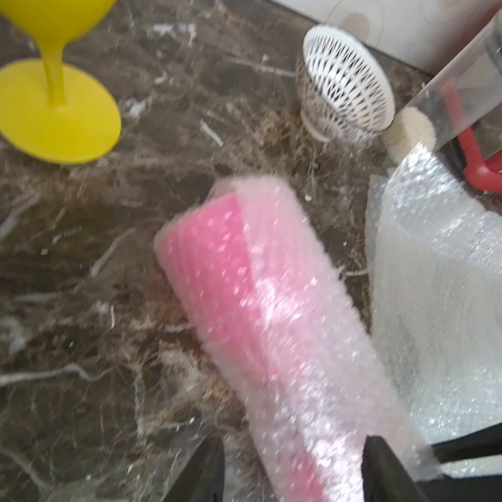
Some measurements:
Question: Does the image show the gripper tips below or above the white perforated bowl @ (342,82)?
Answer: In the image, the gripper tips are below the white perforated bowl @ (342,82).

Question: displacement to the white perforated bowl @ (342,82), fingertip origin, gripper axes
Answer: 0.055m right, 0.106m up and 0.341m forward, relative to the hand.

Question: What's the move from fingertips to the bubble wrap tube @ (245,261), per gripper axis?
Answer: Estimate: 0.026m left, 0.015m up and 0.096m forward.

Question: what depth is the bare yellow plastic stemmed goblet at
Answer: Roughly 0.215m from the viewpoint.

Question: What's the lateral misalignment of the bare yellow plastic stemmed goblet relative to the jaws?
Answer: 0.163m left.

